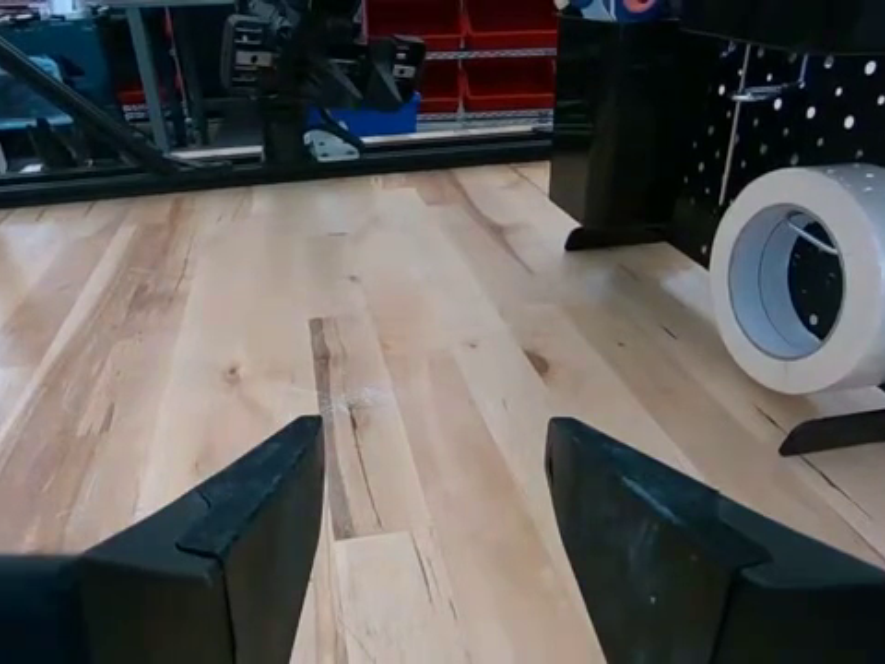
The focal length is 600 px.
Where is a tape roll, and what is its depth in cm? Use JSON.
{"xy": [878, 213], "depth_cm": 25.6}
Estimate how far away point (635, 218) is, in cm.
42.1
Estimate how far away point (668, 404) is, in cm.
32.7
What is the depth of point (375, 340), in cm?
39.6
